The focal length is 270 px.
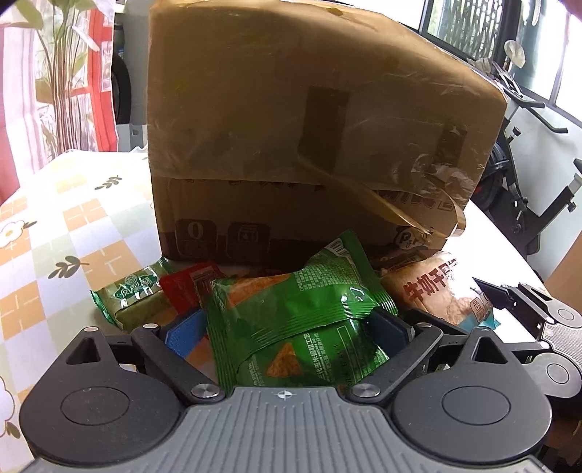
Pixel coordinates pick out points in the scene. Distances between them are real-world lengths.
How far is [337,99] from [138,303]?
201 millimetres

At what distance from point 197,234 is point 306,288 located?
0.122 metres

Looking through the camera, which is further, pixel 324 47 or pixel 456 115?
pixel 456 115

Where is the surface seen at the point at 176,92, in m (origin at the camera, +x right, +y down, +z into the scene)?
(-0.069, -0.098, 0.143)

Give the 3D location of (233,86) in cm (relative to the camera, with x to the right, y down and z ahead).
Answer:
(-3.2, -9.8, 14.5)

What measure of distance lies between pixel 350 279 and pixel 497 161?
155.1cm

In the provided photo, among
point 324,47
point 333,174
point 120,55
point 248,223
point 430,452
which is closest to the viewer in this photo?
point 430,452

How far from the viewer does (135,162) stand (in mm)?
390

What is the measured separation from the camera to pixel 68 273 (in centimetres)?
20.2

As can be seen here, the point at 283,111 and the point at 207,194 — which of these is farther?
the point at 207,194

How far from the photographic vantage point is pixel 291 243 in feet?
0.777

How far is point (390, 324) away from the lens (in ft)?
0.353

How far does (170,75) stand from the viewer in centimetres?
13.5

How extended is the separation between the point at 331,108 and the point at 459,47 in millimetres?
1959

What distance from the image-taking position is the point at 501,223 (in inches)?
44.36

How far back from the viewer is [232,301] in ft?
0.476

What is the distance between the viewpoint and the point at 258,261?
247 mm

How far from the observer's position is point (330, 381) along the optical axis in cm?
11.4

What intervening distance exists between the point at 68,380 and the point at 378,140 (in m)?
0.211

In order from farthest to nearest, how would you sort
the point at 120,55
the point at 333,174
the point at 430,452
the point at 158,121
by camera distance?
the point at 120,55, the point at 333,174, the point at 158,121, the point at 430,452

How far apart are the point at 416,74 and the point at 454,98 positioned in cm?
4.0

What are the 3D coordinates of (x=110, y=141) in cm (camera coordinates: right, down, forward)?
(-49.5, -29.6, 61.4)
